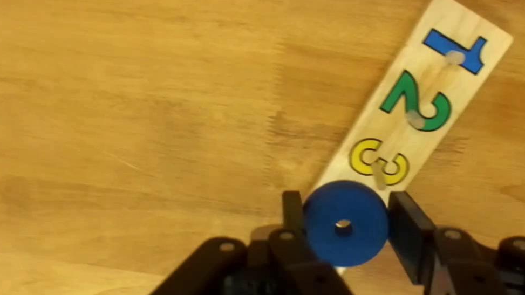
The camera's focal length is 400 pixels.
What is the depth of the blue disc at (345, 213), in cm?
17.2
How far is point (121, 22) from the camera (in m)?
0.259
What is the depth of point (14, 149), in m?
0.303
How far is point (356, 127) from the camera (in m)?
0.264
